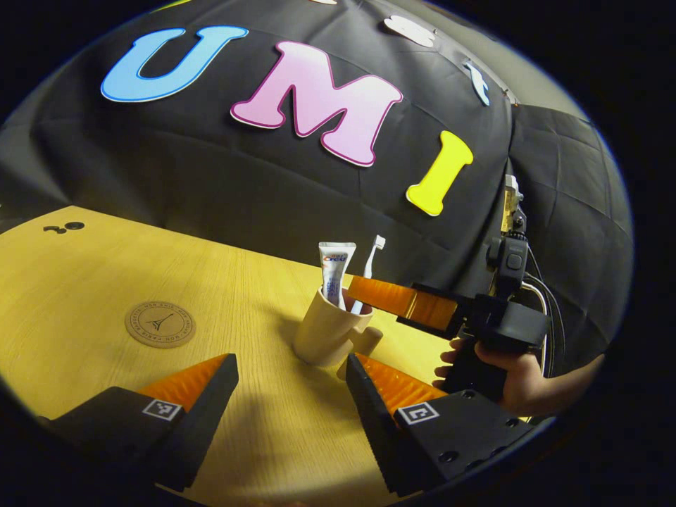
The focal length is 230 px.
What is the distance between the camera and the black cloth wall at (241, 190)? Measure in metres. roughly 0.443 m
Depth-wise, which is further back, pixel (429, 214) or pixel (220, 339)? pixel (429, 214)
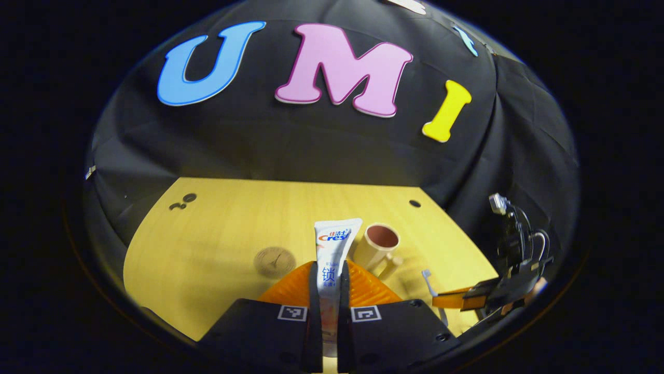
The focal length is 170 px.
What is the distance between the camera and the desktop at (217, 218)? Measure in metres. roughly 0.369 m
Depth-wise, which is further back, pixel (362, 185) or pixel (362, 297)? pixel (362, 185)
